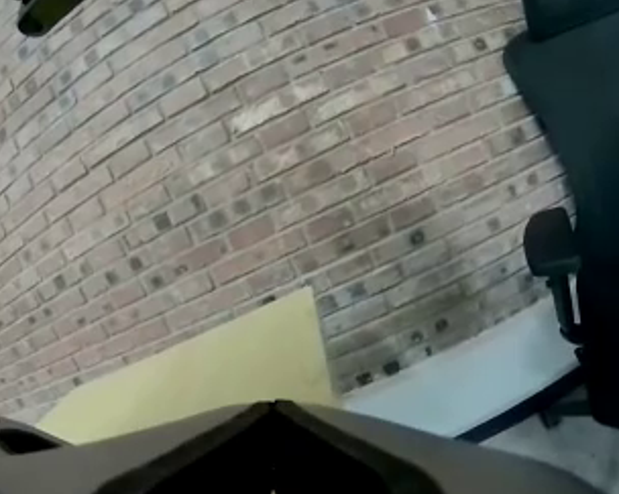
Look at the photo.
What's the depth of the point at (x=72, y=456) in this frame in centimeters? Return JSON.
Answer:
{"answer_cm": 5.6}
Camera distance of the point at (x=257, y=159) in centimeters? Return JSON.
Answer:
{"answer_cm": 66.6}
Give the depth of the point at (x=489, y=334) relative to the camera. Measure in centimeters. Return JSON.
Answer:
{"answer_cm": 77.0}
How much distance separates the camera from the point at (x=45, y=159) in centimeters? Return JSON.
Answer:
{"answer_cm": 62.8}
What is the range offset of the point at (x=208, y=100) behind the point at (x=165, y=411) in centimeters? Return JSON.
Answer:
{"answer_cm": 32.2}
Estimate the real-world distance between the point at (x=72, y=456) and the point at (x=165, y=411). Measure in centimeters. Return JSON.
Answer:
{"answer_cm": 31.1}
